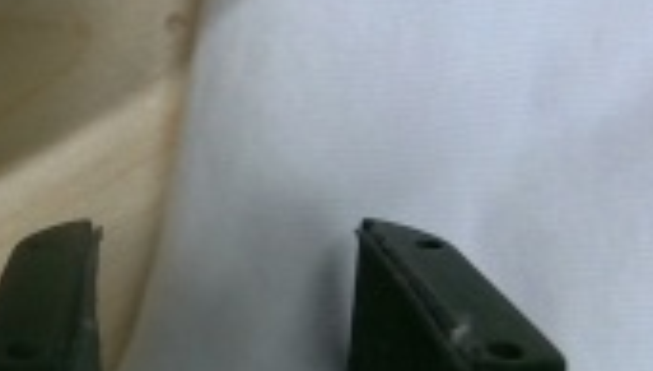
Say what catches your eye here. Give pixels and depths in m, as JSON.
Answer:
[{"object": "sock", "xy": [521, 105], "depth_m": 0.120}]

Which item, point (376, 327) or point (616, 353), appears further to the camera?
point (616, 353)

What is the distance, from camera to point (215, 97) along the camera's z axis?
0.109m

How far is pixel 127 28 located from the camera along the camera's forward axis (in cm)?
12.8

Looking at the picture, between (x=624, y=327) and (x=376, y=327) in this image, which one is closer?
(x=376, y=327)

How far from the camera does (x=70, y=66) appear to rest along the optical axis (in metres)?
0.124

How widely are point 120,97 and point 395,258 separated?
0.058m

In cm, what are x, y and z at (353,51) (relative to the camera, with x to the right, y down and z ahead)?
(0.3, -1.7, 11.1)

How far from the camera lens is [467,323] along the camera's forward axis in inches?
3.03

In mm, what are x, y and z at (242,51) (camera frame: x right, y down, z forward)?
(-11, -17, 109)

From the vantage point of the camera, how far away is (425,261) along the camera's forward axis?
0.089 meters

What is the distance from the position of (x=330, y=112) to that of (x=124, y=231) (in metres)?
0.039

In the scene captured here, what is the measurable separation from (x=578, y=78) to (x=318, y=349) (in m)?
0.052

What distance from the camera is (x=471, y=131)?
0.117 m

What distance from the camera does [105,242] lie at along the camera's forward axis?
124 millimetres

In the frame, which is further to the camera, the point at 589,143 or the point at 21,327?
the point at 589,143

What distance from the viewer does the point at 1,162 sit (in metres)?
0.118
